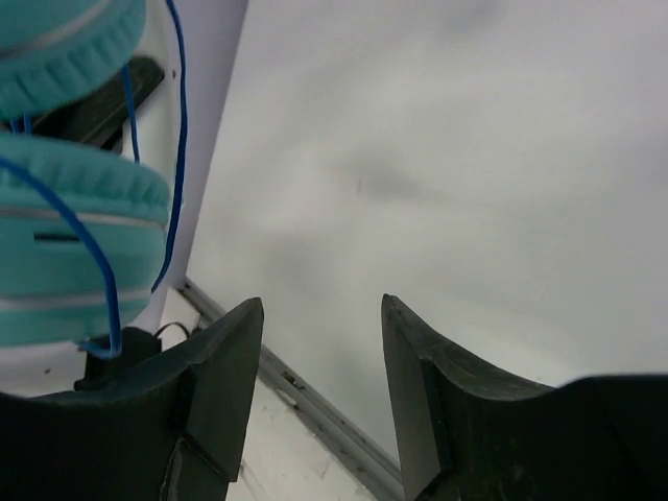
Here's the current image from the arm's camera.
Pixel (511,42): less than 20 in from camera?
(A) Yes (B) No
A
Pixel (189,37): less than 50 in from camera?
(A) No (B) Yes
B
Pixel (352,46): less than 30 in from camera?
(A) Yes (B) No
A
